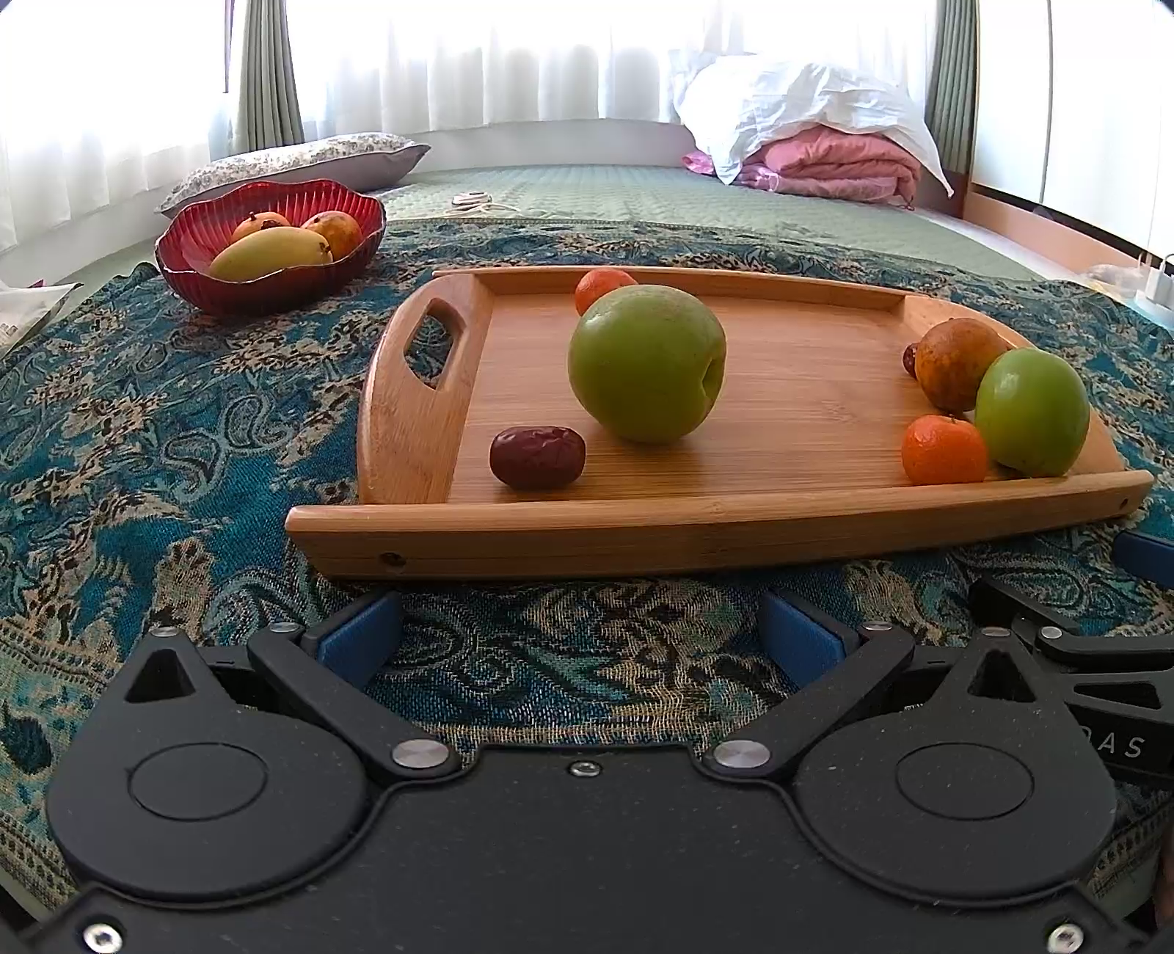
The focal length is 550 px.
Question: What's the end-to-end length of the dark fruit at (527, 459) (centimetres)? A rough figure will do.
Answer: I'd guess 3 centimetres.

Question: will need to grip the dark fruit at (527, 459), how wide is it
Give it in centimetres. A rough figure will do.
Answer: Probably around 2 centimetres.

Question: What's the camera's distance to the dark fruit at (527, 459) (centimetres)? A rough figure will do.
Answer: Looks like 17 centimetres.

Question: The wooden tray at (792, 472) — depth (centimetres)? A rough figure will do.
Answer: About 20 centimetres.

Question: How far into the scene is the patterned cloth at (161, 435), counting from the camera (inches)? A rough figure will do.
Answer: 9 inches.

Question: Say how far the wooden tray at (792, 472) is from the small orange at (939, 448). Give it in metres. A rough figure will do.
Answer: approx 0.06 metres

